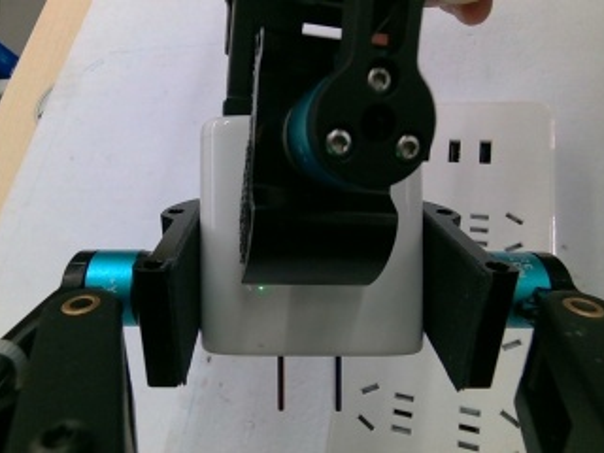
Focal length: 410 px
The real-world distance between the spot at 536,129 and the spot at 361,372 is approximately 14 centimeters.
In this image, the depth of the white charger seen at 310,302 is roughly 9 centimeters.
The spot at 525,136 has a depth from the camera of 20 centimeters.
Going straight from the white charger seen at 310,302 to the spot at 216,48 covers 29 centimeters.
From the lens, the spot at 408,119 is about 7 centimeters away.
